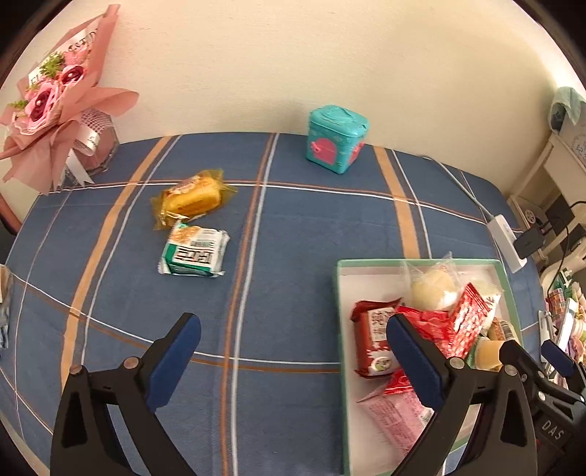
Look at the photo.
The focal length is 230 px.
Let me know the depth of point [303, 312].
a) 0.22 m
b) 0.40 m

a

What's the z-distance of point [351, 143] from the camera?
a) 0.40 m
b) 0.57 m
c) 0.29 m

c

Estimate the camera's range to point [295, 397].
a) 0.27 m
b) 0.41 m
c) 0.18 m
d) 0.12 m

c

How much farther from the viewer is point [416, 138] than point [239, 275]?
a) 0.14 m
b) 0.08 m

a

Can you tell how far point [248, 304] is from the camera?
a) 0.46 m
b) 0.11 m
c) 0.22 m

c

